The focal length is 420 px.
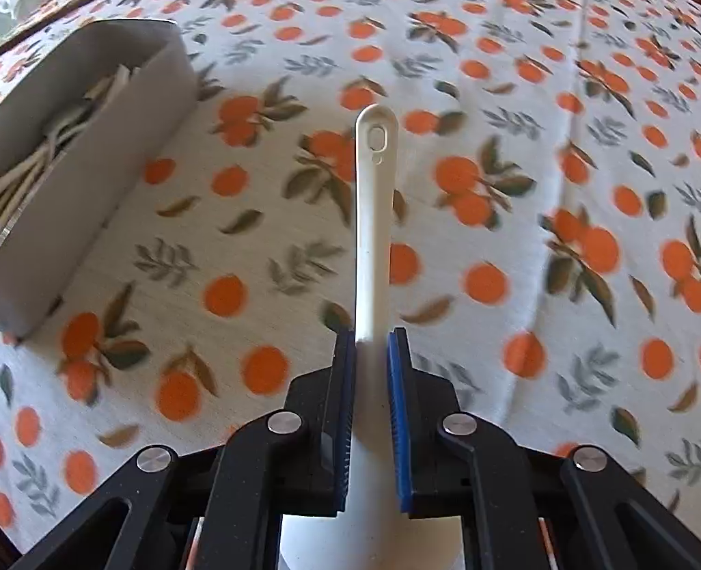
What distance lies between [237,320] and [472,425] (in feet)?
0.417

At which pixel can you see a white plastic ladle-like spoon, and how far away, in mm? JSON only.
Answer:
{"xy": [373, 215], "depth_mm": 140}

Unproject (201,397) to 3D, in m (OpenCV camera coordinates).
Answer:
(-0.064, 0.049, 0.169)

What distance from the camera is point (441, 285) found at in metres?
0.187

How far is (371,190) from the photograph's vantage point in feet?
0.466

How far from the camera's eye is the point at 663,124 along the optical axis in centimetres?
22.9

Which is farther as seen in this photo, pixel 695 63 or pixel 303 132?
pixel 695 63

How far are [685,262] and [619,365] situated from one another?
84 mm

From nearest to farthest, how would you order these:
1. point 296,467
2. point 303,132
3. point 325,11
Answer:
point 296,467 < point 303,132 < point 325,11

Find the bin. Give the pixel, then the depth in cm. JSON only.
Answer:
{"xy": [114, 159], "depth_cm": 19.8}

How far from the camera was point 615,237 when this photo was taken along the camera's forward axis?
19.2 centimetres

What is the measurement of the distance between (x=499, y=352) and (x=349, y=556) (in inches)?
4.15

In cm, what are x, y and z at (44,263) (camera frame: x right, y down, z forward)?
(-15.7, -0.6, 17.4)

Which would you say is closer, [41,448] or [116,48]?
[41,448]

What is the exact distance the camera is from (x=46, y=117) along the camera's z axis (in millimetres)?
238

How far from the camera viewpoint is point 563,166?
0.213 metres

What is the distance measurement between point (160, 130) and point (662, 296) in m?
0.300

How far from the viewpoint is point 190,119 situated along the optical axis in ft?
0.794

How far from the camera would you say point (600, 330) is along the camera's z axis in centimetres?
17.2
